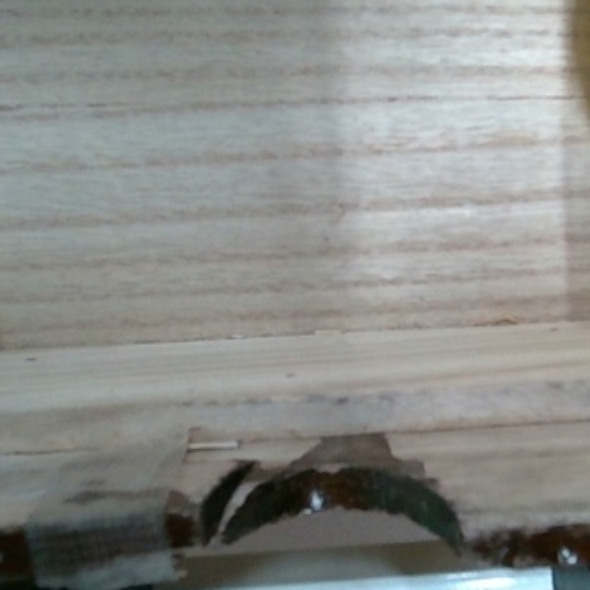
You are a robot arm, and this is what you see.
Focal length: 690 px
What would it take, sideways and vertically, for the arm to point at the white handle near [352, 587]?
Answer: Right: 0.1 cm, then down: 0.9 cm
I want to know how far the white handle near [352, 587] is from the camera.
1. 9.6 cm 2. 15.7 cm
Answer: 2.
